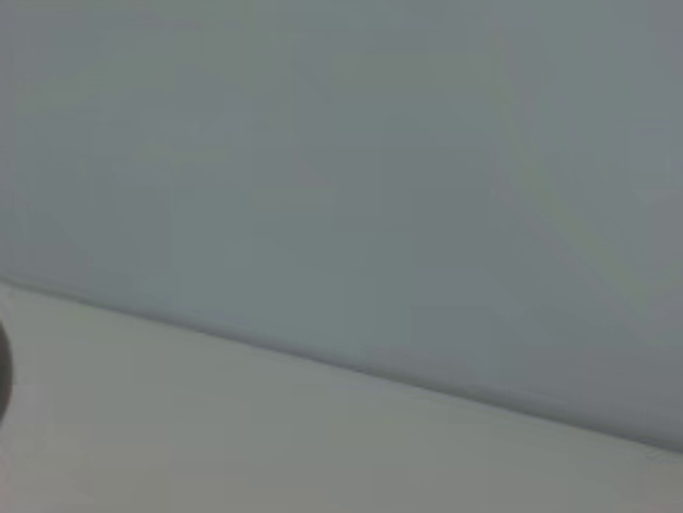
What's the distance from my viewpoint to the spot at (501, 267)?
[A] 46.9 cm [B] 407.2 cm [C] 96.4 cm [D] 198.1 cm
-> [A] 46.9 cm
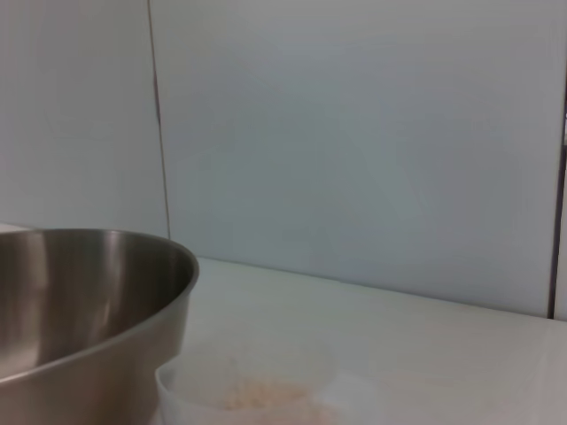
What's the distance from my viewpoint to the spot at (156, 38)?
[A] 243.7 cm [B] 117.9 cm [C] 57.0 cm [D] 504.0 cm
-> [C] 57.0 cm
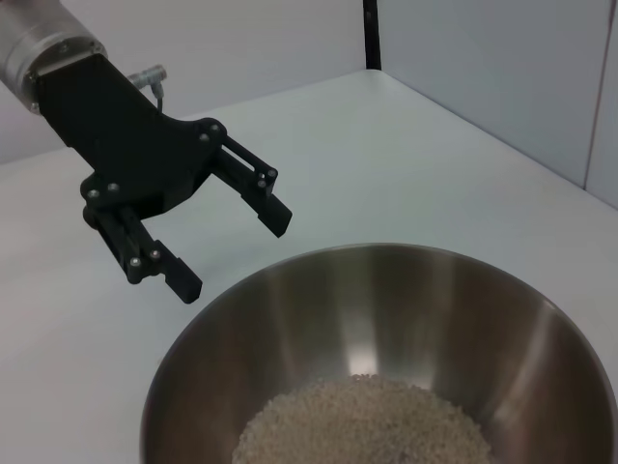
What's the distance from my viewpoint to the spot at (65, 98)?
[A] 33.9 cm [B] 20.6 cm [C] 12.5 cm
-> [A] 33.9 cm
